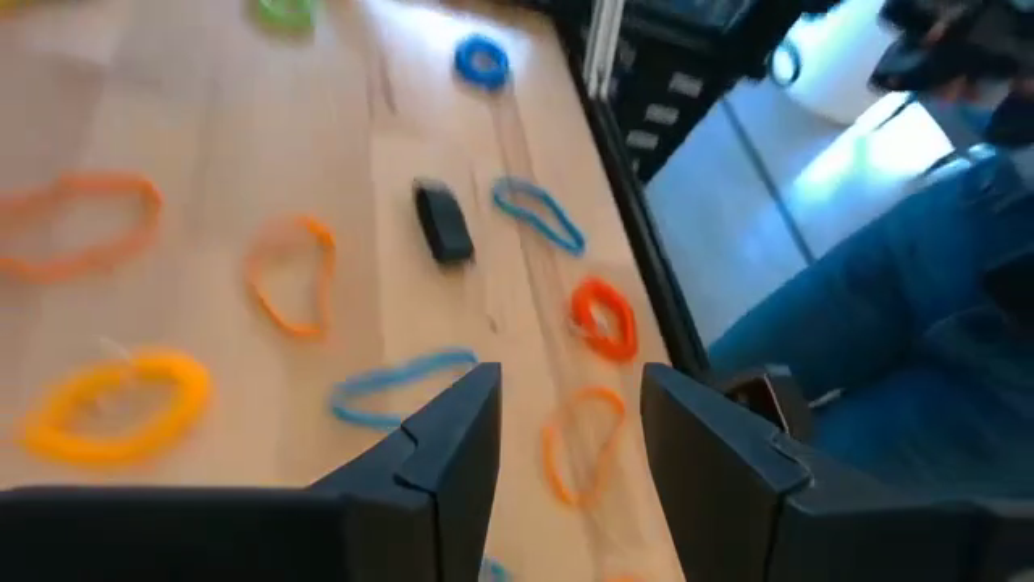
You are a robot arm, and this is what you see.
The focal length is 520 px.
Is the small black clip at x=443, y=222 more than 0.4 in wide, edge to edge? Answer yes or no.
Yes
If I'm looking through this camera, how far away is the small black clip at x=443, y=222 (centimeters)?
31.1 cm
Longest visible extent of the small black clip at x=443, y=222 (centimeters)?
5.6 cm
